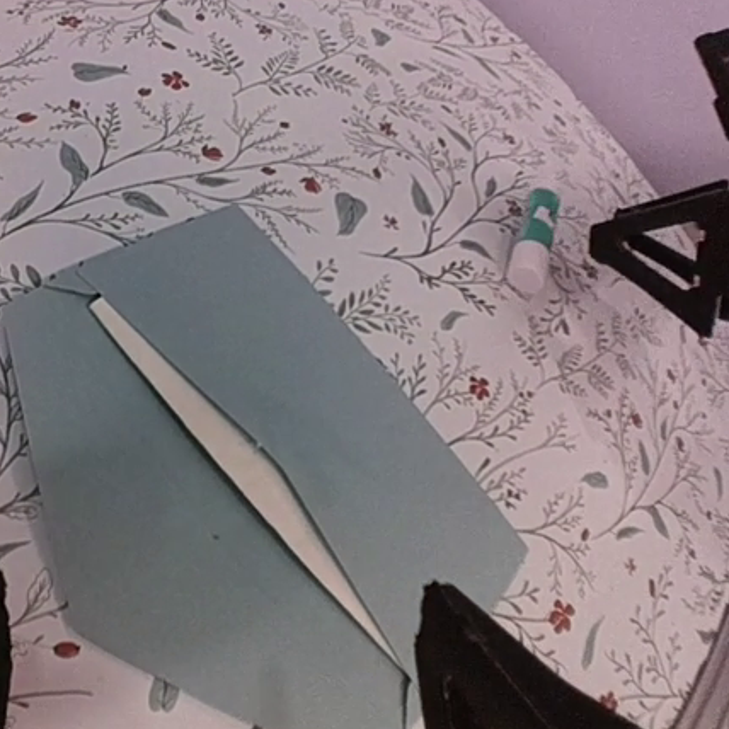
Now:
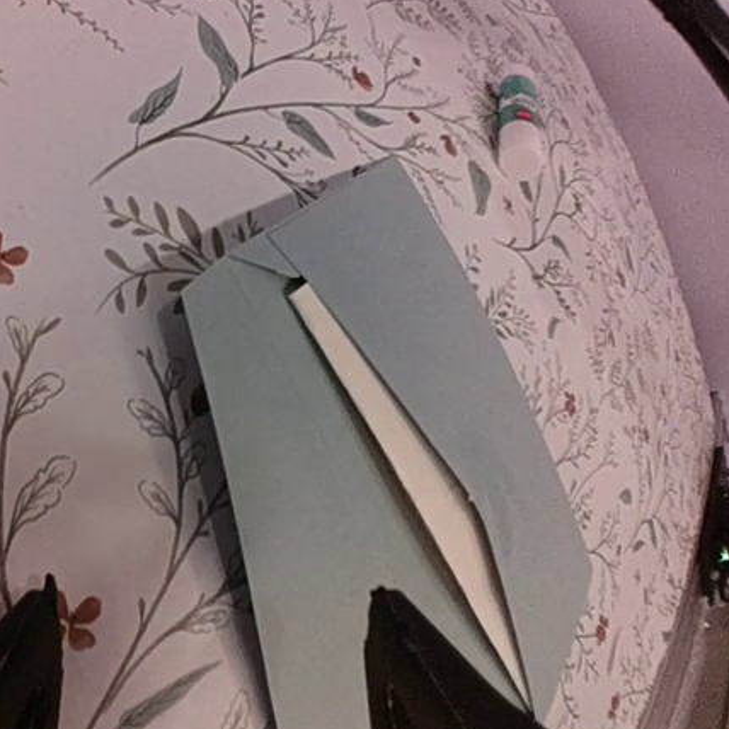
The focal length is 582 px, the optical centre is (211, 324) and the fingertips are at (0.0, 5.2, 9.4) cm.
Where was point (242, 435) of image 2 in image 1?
[40, 393]
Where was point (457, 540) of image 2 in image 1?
[263, 488]
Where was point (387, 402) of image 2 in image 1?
[171, 372]
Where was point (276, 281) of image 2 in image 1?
[81, 299]
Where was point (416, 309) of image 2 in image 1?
[224, 309]
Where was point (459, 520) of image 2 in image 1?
[259, 467]
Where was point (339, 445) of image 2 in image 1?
[132, 404]
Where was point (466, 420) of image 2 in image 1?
[268, 389]
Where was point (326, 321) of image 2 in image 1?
[116, 320]
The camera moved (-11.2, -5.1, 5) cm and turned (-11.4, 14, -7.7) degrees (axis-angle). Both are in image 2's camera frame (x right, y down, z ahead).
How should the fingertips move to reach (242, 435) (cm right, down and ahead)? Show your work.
Match in image 1: (40, 393)
Lens distortion: small
Without the rotation = (40, 393) rotated by (11.4, -14, 7.7) degrees = (-131, 241)
Disparity in x = -131 - 242 = -373 px
Pixels from centre = -131 - 211 = -342 px
Depth = (focal length · move right - pixels from centre · move ahead) / disparity = (582 · (-11.2) - (-342) · 5) / (-373) = (-6518.4 - (-1710)) / (-373) = -4808.4 / (-373) = 12.9 cm
Right of the camera = (x - centre x) · depth / focal length = (242 - 211) · 12.9 / 582 = 0.7 cm
Down from the camera = (y - centre y) · depth / focal length = (435 - 324) · 12.9 / 582 = 2.5 cm
Offset = (right, down, depth) - fingertips = (0.7, 2.5, 12.9) - (0.0, 5.2, 9.4) = (0.7, -2.7, 3.5) cm
Would closing now pinch that exact spot? no
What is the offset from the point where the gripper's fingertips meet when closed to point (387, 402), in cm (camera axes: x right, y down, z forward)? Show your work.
Match in image 1: (171, 372)
Lens distortion: small
Without the rotation = (171, 372) rotated by (11.4, -14, 7.7) degrees = (24, 239)
Disparity in x = 24 - 387 = -363 px
Pixels from centre = 24 - 211 = -187 px
Depth = (focal length · move right - pixels from centre · move ahead) / disparity = (582 · (-11.2) - (-187) · 5) / (-363) = (-6518.4 - (-935)) / (-363) = -5583.4 / (-363) = 15.4 cm
Right of the camera = (x - centre x) · depth / focal length = (387 - 211) · 15.4 / 582 = 4.7 cm
Down from the camera = (y - centre y) · depth / focal length = (402 - 324) · 15.4 / 582 = 2.1 cm
Offset = (right, down, depth) - fingertips = (4.7, 2.1, 15.4) - (0.0, 5.2, 9.4) = (4.7, -3.1, 6.0) cm
Would closing now pinch that exact spot? no
